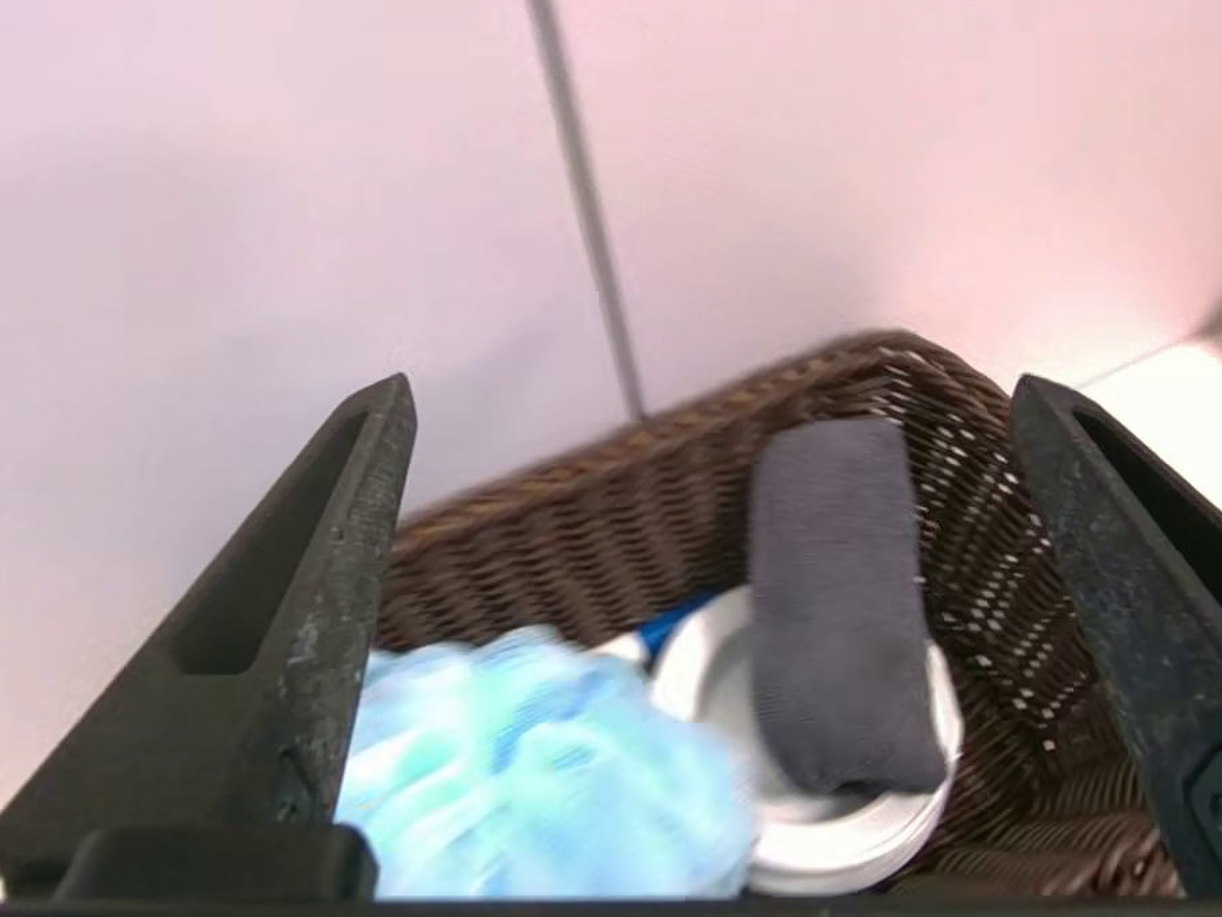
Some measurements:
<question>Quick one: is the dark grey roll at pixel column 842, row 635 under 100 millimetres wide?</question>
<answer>Yep.</answer>
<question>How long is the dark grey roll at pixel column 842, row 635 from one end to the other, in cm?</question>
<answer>12.0</answer>
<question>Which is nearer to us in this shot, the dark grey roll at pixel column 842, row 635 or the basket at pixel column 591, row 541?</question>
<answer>dark grey roll</answer>
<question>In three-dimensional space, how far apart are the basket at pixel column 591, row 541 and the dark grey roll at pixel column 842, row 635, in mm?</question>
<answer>108</answer>
